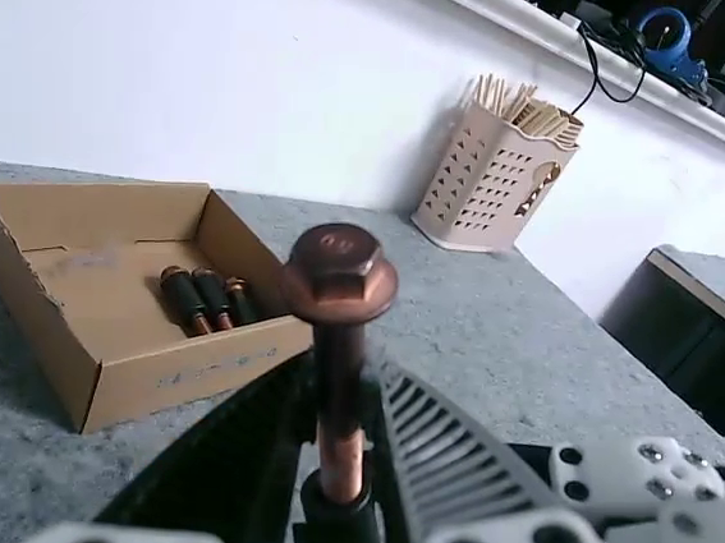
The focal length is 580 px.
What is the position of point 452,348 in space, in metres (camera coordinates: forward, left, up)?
(0.513, -0.080, -0.068)

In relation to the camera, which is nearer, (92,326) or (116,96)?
(92,326)

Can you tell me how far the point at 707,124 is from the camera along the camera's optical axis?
37.82 inches

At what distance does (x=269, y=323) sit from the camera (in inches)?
13.99

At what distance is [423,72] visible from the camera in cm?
64.8

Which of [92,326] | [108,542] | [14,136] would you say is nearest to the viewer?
[108,542]

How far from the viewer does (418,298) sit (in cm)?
57.0

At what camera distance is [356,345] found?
11.3 cm

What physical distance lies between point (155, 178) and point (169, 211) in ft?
0.39

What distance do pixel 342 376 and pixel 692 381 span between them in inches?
53.93

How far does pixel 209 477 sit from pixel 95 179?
0.46 metres

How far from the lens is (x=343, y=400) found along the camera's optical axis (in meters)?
0.12

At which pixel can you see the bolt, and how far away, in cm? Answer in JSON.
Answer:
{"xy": [339, 277], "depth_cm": 10.1}

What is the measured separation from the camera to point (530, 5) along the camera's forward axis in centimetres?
63.2

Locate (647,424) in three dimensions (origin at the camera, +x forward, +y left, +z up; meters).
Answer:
(0.547, -0.269, -0.145)

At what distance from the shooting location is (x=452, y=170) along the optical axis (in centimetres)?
69.3

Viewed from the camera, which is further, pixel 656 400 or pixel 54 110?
pixel 656 400

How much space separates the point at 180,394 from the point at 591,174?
0.77m
